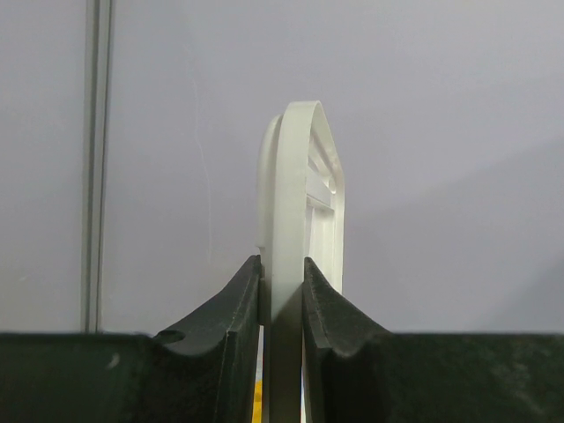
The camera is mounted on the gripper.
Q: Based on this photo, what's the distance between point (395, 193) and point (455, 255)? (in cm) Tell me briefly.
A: That's roughly 19.6 centimetres.
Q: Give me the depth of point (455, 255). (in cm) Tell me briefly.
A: 76.7 centimetres, roughly.
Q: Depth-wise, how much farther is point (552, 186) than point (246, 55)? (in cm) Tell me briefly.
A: Something like 9.1 centimetres.
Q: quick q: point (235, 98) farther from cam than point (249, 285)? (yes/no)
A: Yes.
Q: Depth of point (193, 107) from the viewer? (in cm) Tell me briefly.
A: The camera is 64.5 centimetres from point (193, 107).
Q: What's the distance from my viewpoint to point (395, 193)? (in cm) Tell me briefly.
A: The camera is 71.1 centimetres from point (395, 193).
